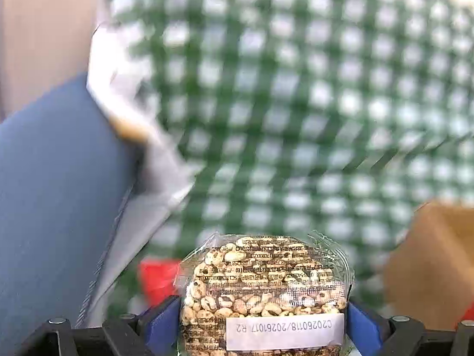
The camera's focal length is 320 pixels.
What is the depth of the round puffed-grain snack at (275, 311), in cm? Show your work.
Physical size ≈ 6.7 cm
Edges: (179, 311), (347, 312)
Size in pixels = √((347 - 179)² + (312 - 311)²) = 168 px
Depth = focal length · physical size / size in pixels = 320 · 6.7 / 168 = 12.8 cm
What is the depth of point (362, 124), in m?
0.504
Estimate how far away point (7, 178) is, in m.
0.202
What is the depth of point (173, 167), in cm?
38.7
